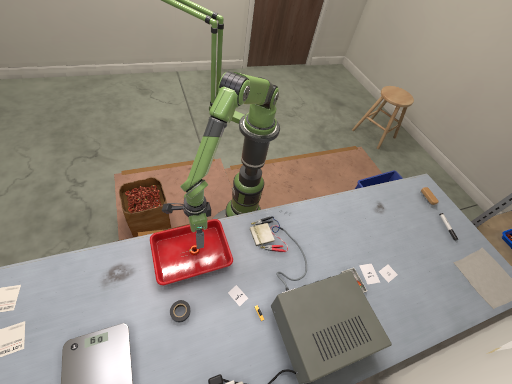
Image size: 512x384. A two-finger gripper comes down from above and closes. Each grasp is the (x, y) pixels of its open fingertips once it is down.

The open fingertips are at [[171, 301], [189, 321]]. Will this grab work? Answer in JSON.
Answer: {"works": true}

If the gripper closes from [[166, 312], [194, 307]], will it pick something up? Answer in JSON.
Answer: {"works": true}

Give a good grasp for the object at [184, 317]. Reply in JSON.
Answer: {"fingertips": [[166, 316], [193, 305]]}

